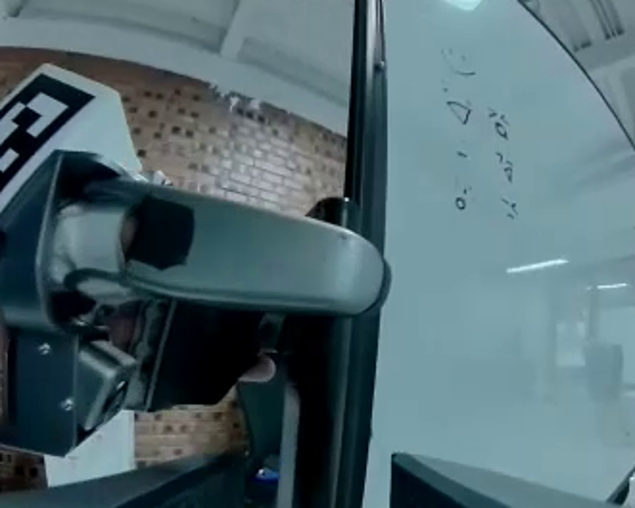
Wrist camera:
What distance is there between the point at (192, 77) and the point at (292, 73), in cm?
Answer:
62.2cm.
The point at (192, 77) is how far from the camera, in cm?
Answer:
142.4cm.
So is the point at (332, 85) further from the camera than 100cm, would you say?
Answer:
Yes.
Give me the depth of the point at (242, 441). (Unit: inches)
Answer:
45.0in.
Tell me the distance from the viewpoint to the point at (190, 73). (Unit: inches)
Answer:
55.9in.
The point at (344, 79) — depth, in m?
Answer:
1.867m.
